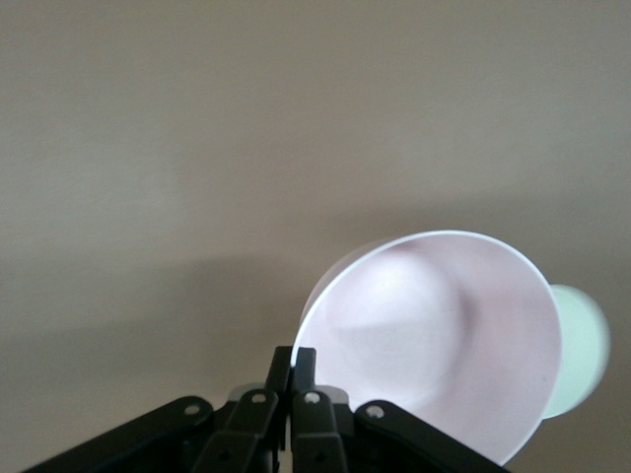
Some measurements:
**Estimate the camera's range to the surface at (285, 70). (in cm) Reply in plain English.**
It's about 31.8cm away.

**Please verify whether the lens is less than 90cm from the surface at (609, 387).**
yes

**what is distance of the white bowl near (584, 344) to the camera
(in cm) Reply in plain English.**
Approximately 33.5cm.

**How far does the surface at (565, 413) lie from the point of view of this shot in cm? Reply in plain English.**
Somewhere near 38.0cm.

**What's the camera's distance to the surface at (86, 307) in cm? Reply in plain English.**
Looks like 31.4cm.

